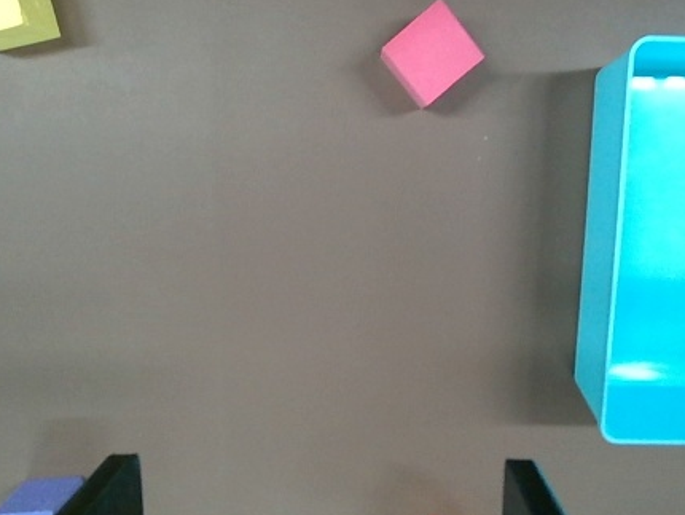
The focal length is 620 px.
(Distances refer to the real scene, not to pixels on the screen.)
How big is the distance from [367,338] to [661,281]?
0.938 ft

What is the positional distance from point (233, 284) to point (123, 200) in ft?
0.424

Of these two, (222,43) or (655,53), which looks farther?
(222,43)

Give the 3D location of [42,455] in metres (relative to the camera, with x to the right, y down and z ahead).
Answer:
(-0.303, 0.200, 0.636)

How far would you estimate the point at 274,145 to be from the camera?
569 mm

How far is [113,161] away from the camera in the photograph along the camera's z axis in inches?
22.80

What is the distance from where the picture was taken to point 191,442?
0.626 m

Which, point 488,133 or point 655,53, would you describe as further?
point 488,133

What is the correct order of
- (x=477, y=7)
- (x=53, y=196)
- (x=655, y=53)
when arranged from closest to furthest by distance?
(x=655, y=53) → (x=477, y=7) → (x=53, y=196)

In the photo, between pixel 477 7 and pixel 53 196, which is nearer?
pixel 477 7

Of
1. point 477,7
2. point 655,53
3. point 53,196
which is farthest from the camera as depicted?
point 53,196

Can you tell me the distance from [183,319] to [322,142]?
216mm

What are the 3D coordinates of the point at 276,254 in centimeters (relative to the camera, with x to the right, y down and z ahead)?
(-6.2, -0.3, 58.7)

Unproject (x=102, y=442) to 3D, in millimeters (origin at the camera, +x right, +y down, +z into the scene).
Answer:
(-241, 186, 630)

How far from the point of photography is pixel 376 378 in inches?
23.82

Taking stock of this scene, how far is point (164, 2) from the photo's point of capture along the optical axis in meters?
0.552

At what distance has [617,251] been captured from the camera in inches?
18.71

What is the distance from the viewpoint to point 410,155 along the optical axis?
56.5 cm

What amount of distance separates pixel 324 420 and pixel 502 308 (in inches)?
8.15

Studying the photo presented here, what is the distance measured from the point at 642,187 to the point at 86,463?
607mm

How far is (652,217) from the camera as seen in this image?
0.561 metres

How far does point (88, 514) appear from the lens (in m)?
0.125

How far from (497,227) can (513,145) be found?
7.6cm
